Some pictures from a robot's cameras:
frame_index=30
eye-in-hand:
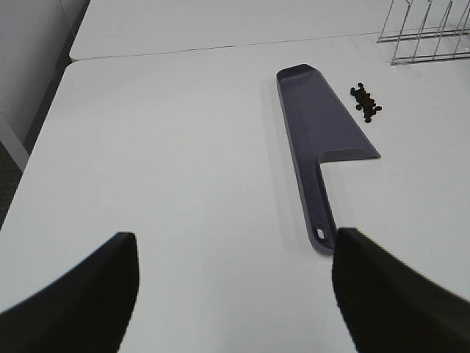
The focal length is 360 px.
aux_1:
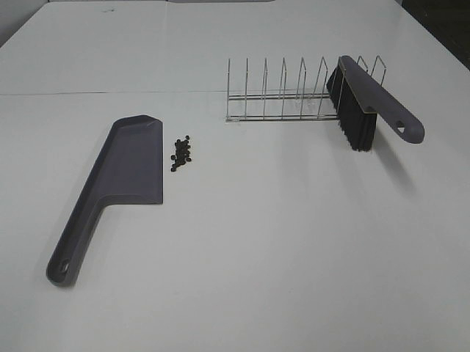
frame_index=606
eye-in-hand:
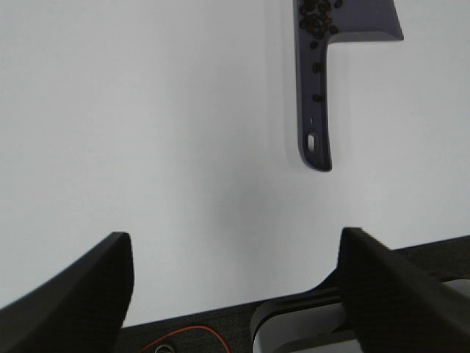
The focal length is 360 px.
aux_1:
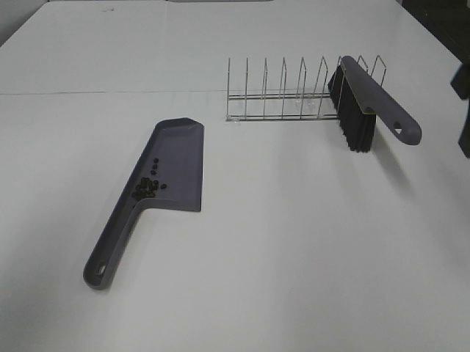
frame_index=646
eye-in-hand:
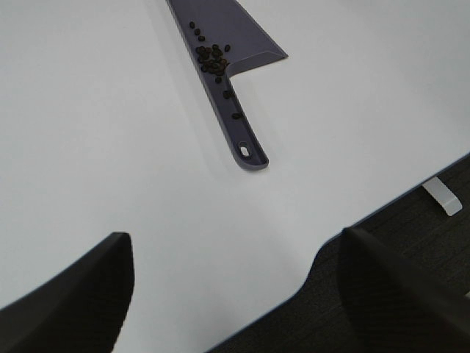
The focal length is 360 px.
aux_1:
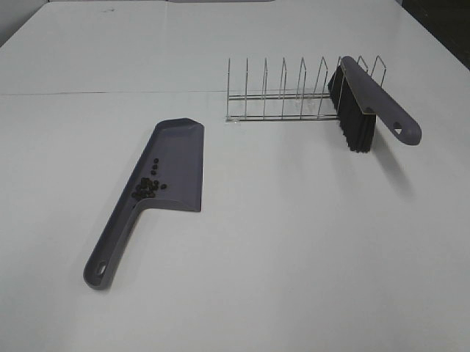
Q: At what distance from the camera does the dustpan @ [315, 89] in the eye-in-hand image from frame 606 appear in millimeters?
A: The dustpan @ [315, 89] in the eye-in-hand image from frame 606 sits about 384 millimeters away.
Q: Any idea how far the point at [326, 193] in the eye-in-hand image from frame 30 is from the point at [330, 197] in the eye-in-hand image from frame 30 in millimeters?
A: Best guess: 6 millimeters.
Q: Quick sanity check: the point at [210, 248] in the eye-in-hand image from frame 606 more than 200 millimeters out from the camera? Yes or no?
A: Yes
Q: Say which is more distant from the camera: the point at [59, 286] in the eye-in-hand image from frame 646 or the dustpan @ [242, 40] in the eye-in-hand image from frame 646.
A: Probably the dustpan @ [242, 40] in the eye-in-hand image from frame 646.
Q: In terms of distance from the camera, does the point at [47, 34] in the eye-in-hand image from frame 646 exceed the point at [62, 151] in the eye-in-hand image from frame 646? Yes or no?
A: Yes
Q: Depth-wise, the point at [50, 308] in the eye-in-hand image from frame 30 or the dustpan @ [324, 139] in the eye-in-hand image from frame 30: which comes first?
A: The point at [50, 308] in the eye-in-hand image from frame 30 sits closer.
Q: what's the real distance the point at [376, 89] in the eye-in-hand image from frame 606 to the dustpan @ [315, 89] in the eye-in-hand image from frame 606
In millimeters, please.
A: Roughly 65 millimeters in a straight line.
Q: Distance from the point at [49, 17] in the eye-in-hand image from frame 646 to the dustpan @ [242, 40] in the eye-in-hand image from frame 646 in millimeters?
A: About 255 millimeters.
